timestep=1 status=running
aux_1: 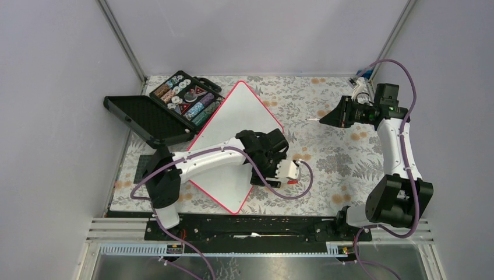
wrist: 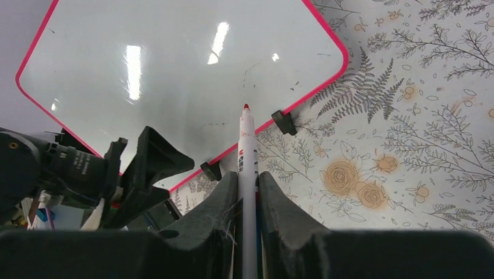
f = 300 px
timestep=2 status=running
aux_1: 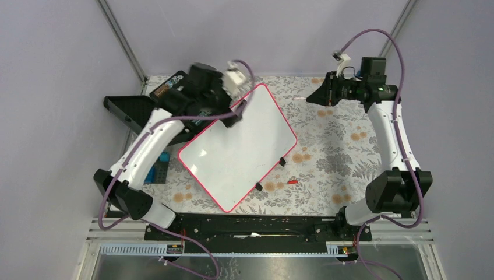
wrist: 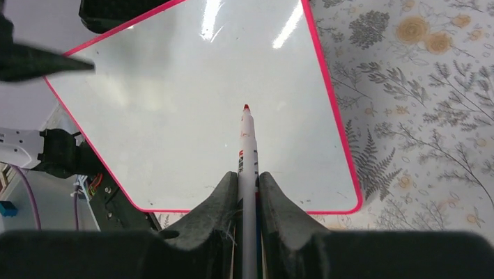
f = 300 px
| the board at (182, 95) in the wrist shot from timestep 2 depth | 14.6 in |
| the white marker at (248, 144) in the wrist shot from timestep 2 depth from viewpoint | 5.9 in |
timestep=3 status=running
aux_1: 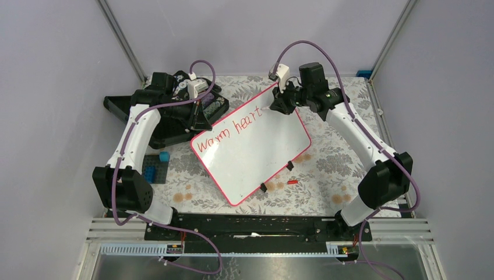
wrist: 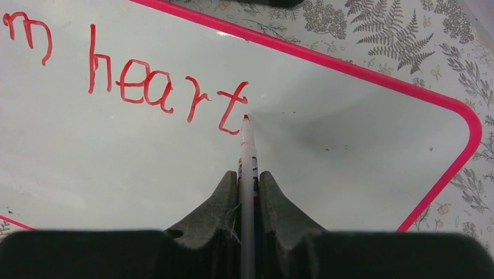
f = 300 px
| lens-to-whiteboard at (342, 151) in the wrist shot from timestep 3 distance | 7.7 in |
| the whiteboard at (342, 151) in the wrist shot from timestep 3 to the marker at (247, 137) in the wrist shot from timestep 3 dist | 2.6 in |
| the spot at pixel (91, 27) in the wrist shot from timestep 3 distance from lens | 7.7 in |
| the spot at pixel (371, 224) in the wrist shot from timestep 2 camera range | 15.3 in |
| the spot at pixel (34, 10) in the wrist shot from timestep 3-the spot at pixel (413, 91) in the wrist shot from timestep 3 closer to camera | the spot at pixel (413, 91) in the wrist shot from timestep 3 |
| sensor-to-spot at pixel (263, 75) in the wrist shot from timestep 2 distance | 12.3 in |
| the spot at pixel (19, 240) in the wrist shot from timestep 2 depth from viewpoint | 1.3 in |
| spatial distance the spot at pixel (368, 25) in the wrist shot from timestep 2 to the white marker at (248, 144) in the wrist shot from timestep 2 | 15.4 in |
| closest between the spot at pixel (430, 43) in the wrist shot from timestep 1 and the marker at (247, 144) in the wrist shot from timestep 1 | the marker at (247, 144) in the wrist shot from timestep 1 |
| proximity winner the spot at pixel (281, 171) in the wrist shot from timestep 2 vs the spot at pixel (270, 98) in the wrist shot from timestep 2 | the spot at pixel (270, 98) in the wrist shot from timestep 2 |
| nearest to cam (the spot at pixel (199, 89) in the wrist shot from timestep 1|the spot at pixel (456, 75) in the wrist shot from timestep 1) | the spot at pixel (456, 75) in the wrist shot from timestep 1 |
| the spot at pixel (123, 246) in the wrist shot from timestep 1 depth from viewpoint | 1.2 in |
